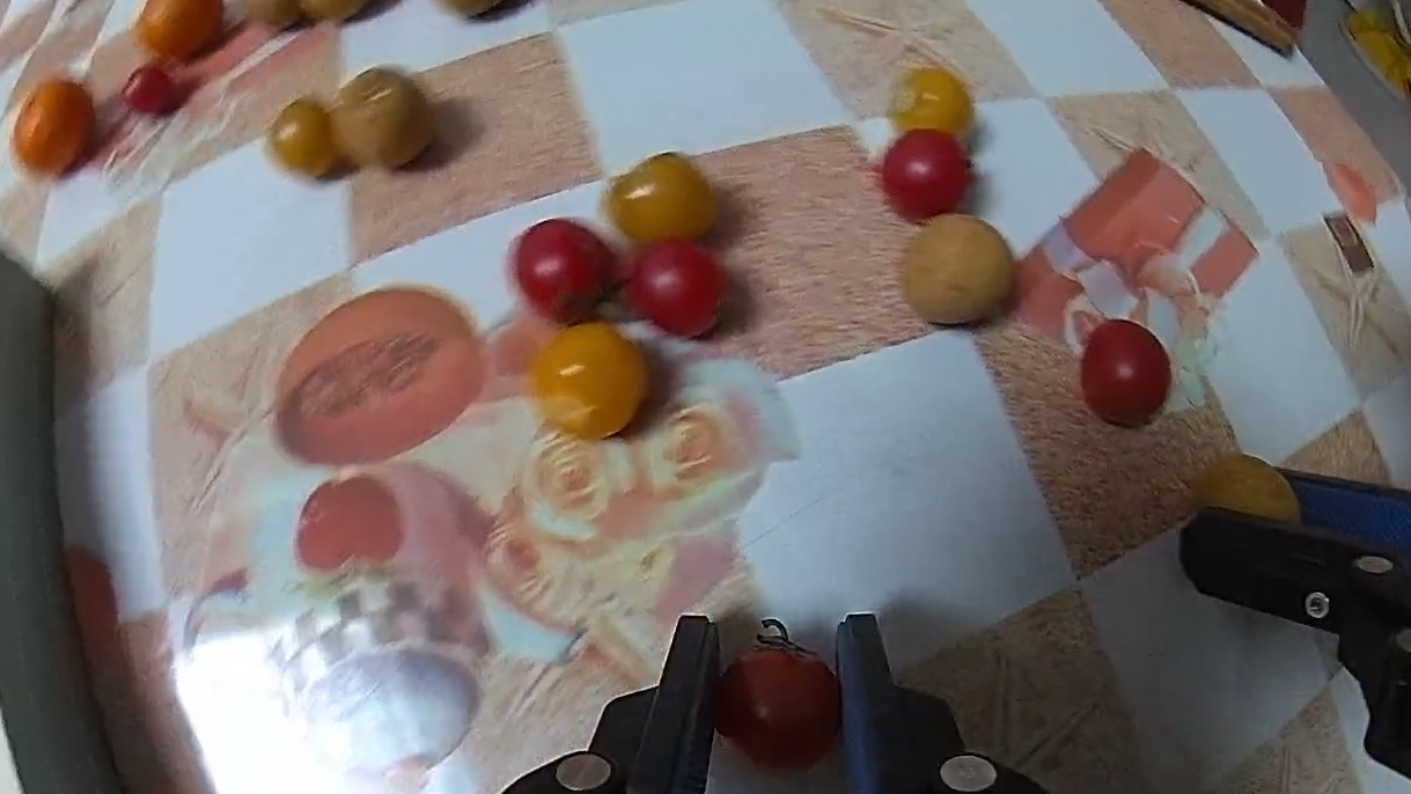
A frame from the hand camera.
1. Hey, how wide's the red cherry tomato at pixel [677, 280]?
It measures about 0.019 m.
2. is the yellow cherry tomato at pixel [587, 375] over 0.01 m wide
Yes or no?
Yes.
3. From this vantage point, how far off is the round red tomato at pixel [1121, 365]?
It's roughly 0.144 m from the lens.
